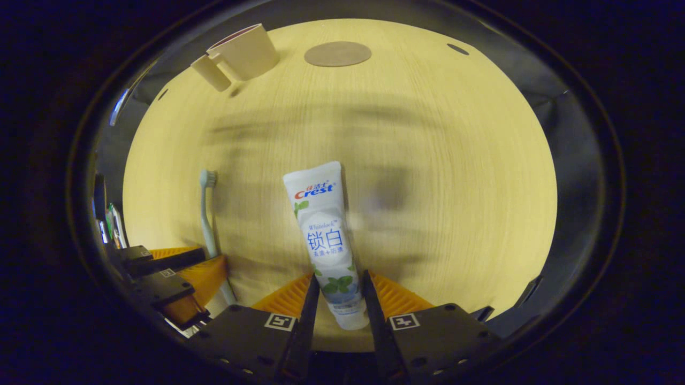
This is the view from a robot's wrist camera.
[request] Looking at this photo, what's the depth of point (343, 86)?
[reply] 0.155m
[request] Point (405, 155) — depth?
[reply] 0.147m
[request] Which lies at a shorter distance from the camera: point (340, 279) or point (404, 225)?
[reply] point (340, 279)
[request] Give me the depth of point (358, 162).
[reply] 0.152m
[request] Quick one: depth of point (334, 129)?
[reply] 0.155m
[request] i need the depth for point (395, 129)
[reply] 0.149m
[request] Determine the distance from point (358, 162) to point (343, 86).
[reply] 0.105m
